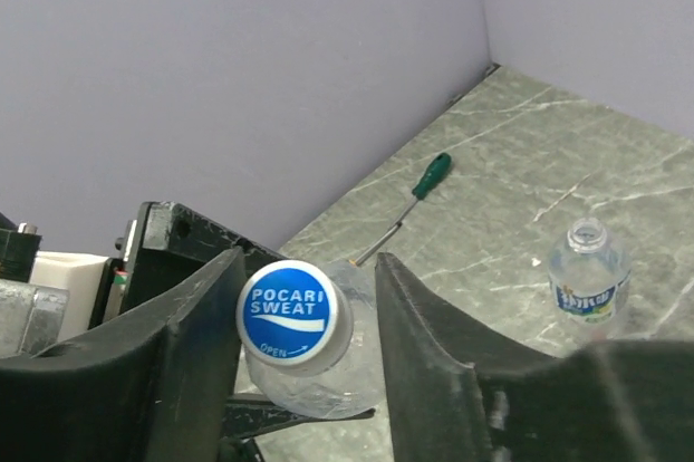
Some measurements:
Before the grasp: does the blue cap at (292, 311) fit within a 0.8 inches grip aperture? Answer yes or no.
No

What's the depth of the blue cap at (292, 311) in this frame? Report lengths in inches. Spell it out.
Five inches

